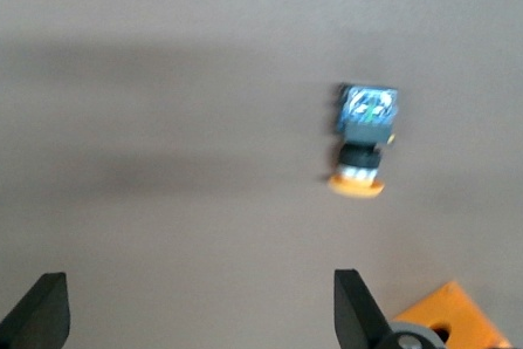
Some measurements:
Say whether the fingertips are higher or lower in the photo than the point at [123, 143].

lower

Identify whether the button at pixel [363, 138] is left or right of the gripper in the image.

right

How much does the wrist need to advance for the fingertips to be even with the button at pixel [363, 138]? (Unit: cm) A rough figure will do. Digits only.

16

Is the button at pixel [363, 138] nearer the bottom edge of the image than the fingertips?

no

